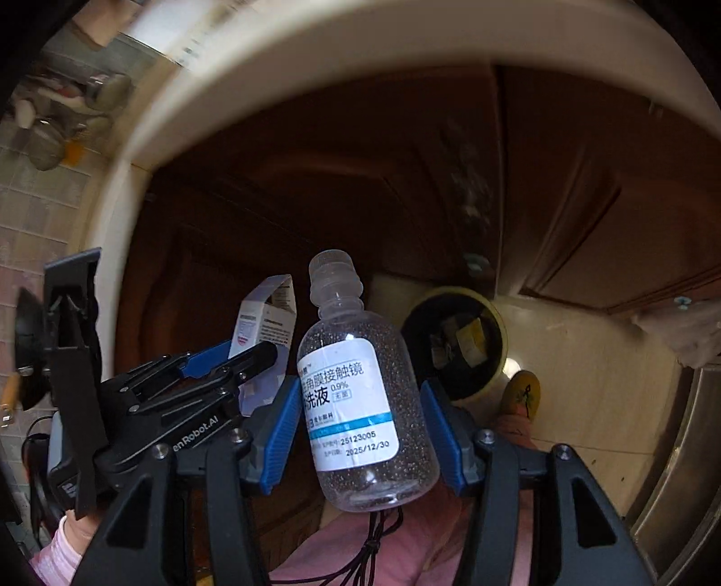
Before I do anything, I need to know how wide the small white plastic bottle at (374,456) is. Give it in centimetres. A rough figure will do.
Somewhere near 5 centimetres.
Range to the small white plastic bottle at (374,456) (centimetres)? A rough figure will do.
The small white plastic bottle at (374,456) sits about 9 centimetres away.
